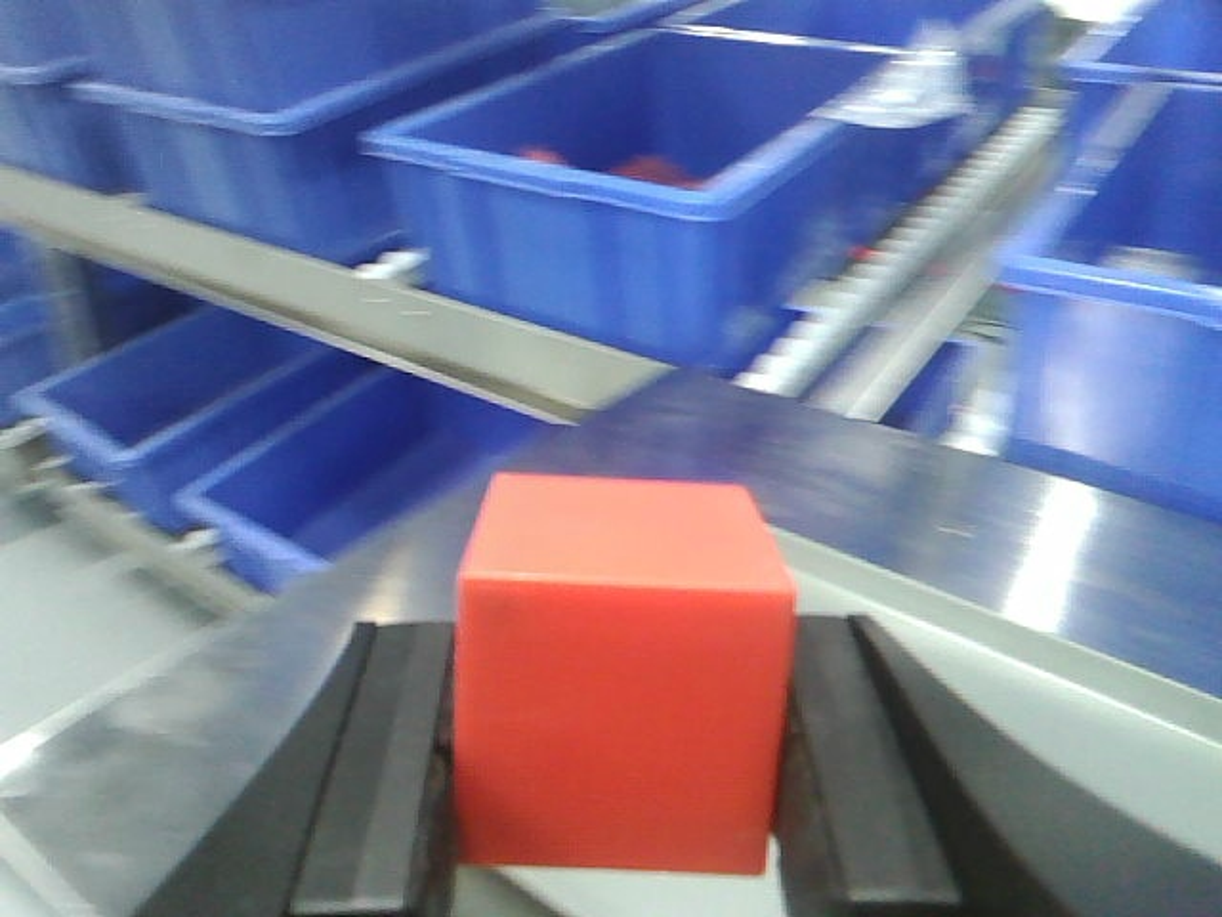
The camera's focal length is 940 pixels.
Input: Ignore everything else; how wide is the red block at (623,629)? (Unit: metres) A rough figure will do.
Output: 0.04 metres
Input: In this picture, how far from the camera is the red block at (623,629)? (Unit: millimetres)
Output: 97 millimetres
